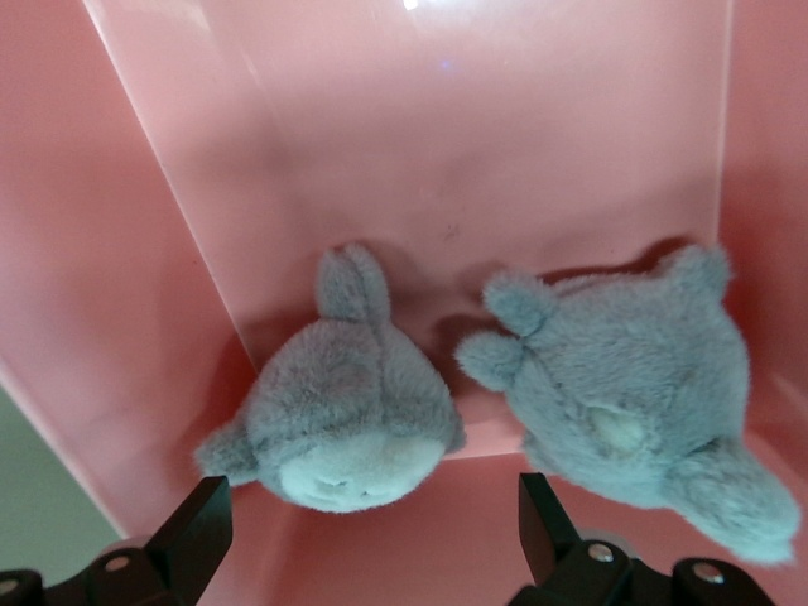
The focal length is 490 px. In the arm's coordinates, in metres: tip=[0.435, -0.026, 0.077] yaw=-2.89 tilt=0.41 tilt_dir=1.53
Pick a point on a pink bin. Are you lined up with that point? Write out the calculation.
Pink bin: pixel (195, 144)
Where the gripper would land: (381, 450)
Error right in the picture ≈ -0.083 m
Error up in the picture ≈ 0.095 m
Picture right, in the arm's axes = (cos(yaw), sin(yaw)) = (cos(-2.89), sin(-2.89)) = (-0.969, -0.249)
Picture up, in the arm's axes = (-sin(yaw), cos(yaw)) = (0.249, -0.969)
Move = error right × picture right + error up × picture up = -0.083 × (-0.969, -0.249) + 0.095 × (0.249, -0.969) = (0.104, -0.071) m
Target = tip + move = (0.435, -0.026) + (0.104, -0.071) = (0.539, -0.097) m
Distance to move = √(0.104² + (-0.071)²) = 0.126 m
Lined up (within 0.02 m)? 0.126 ≥ 0.02, so no
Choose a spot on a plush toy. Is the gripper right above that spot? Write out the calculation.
Plush toy: pixel (621, 373)
Where the gripper would land: (381, 450)
Error right in the picture ≈ 0.080 m
Error up in the picture ≈ 0.032 m
Picture right, in the arm's axes = (cos(yaw), sin(yaw)) = (cos(-2.89), sin(-2.89)) = (-0.969, -0.249)
Picture up, in the arm's axes = (-sin(yaw), cos(yaw)) = (0.249, -0.969)
Move = error right × picture right + error up × picture up = 0.080 × (-0.969, -0.249) + 0.032 × (0.249, -0.969) = (-0.070, -0.051) m
Target = tip + move = (0.435, -0.026) + (-0.070, -0.051) = (0.365, -0.077) m
Distance to move = √((-0.070)² + (-0.051)²) = 0.087 m
Lined up (within 0.02 m)? 0.087 ≥ 0.02, so no
